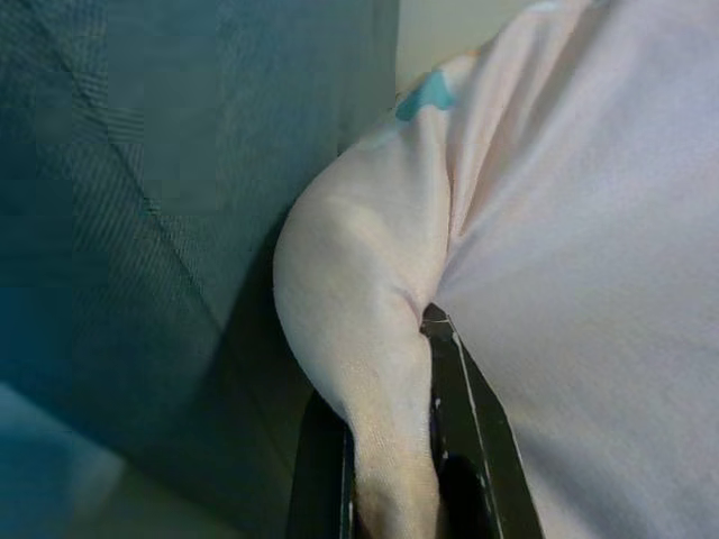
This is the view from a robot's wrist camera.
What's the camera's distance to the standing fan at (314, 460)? I don't see the standing fan anywhere in the frame.
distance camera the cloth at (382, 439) Roughly 0.067 meters.
